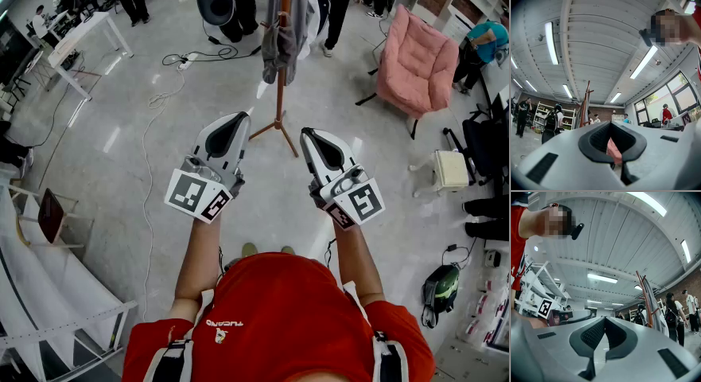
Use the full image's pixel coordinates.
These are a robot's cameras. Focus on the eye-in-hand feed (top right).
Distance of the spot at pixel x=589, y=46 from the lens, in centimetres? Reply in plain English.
From the lens, the spot at pixel x=589, y=46 is about 124.3 centimetres away.
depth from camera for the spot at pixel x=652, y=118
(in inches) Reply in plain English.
The spot at pixel x=652, y=118 appears at a camera distance of 101.9 inches.
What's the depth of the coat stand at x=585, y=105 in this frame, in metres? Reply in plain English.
The coat stand at x=585, y=105 sits 0.665 metres from the camera.
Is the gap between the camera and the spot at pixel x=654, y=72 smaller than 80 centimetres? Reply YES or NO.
NO
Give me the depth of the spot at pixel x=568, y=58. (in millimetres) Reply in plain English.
The depth of the spot at pixel x=568, y=58 is 1478 millimetres.
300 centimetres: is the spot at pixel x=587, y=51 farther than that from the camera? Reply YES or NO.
NO
